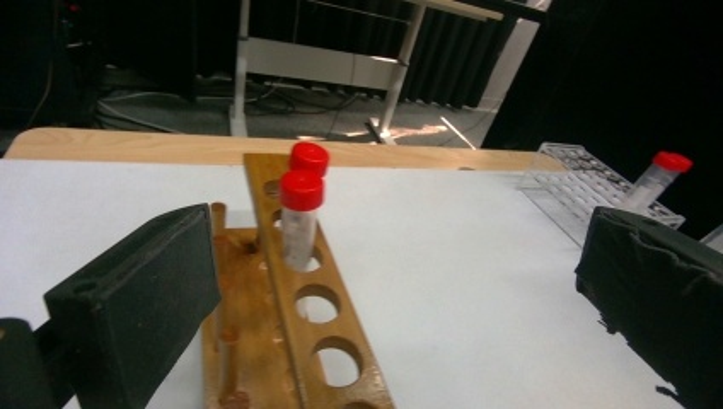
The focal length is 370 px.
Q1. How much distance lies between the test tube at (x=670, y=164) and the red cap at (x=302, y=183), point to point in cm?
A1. 40.3

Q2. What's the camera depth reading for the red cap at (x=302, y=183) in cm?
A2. 16.9

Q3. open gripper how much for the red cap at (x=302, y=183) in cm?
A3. 1.9

